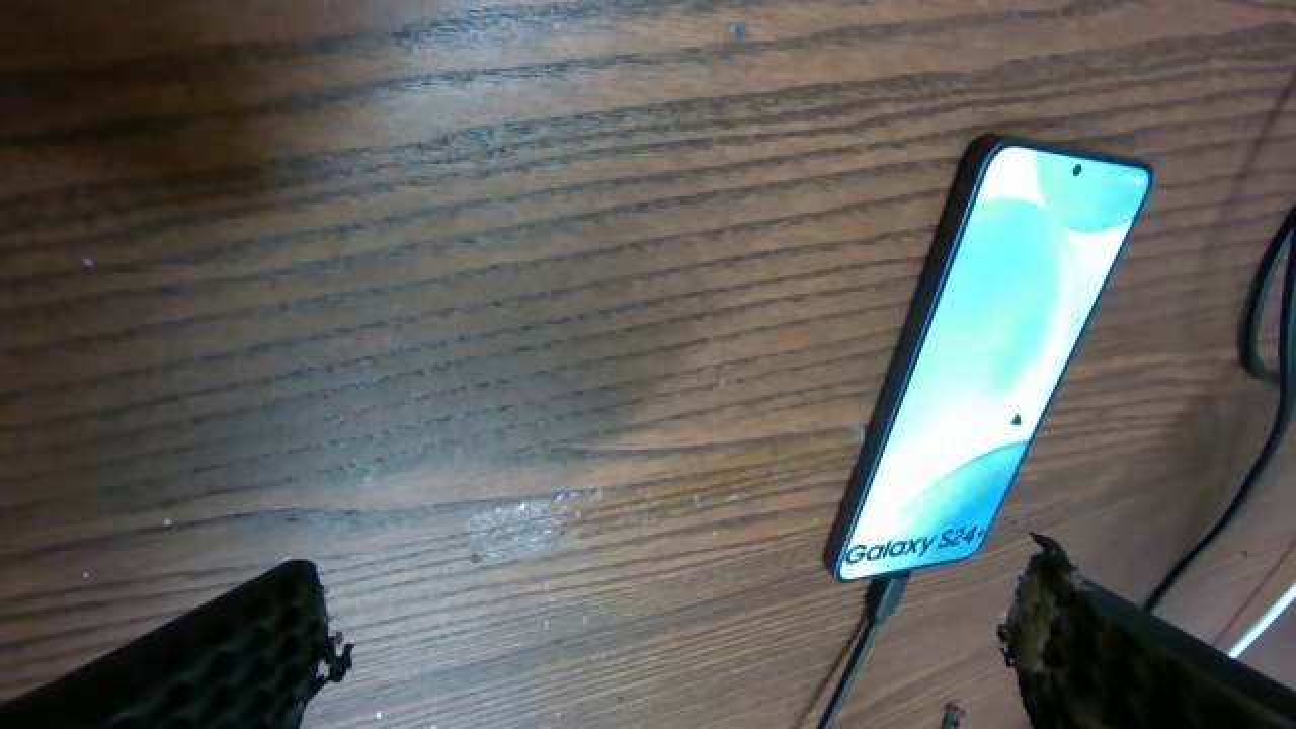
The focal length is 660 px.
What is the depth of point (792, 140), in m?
0.159
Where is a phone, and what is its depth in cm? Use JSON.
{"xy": [1045, 201], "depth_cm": 19.0}
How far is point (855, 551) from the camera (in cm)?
23.3
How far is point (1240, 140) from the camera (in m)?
0.227
